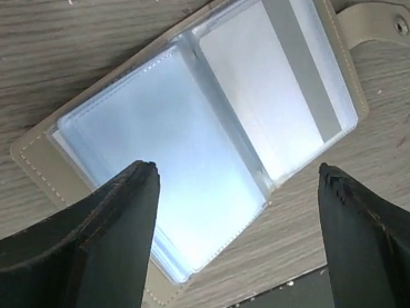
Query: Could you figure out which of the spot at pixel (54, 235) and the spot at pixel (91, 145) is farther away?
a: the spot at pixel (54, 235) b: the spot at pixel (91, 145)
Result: b
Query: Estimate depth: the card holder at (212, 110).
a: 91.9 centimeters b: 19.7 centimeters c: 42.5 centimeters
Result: b
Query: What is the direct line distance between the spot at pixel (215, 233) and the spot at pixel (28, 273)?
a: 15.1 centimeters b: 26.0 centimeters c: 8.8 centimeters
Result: a
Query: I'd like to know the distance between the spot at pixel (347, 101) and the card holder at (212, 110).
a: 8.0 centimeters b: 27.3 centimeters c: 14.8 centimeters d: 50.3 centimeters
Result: a
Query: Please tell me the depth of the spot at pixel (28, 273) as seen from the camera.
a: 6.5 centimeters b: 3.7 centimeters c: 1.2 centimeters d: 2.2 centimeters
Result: a
